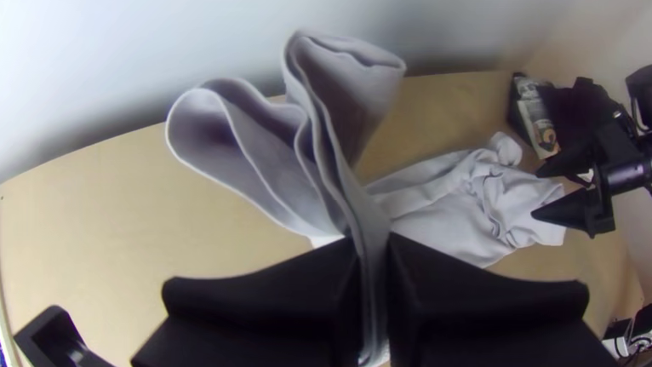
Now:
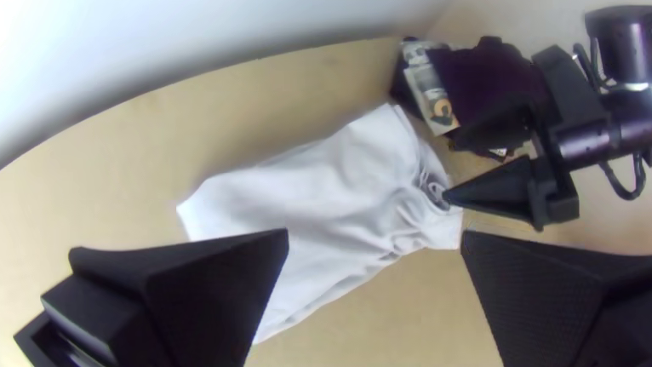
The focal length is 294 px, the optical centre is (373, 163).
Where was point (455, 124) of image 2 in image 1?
[556, 151]
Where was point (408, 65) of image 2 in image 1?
[522, 97]
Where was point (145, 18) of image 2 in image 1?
[308, 26]
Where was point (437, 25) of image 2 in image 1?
[531, 61]
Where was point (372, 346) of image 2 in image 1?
hidden
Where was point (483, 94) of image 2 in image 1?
[581, 128]
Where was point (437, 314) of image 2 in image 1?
hidden
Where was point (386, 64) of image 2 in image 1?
[503, 94]
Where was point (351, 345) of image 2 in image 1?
hidden
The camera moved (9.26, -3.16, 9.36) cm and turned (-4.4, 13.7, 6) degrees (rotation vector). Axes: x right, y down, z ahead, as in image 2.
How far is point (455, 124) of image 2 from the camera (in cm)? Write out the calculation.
Same point in image 1: (556, 151)
Lens distortion: too large to triangulate
Depth by eye: about 49.2 cm
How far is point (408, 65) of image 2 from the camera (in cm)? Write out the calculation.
Same point in image 1: (522, 97)
Lens distortion: too large to triangulate
Depth by eye: about 50.8 cm
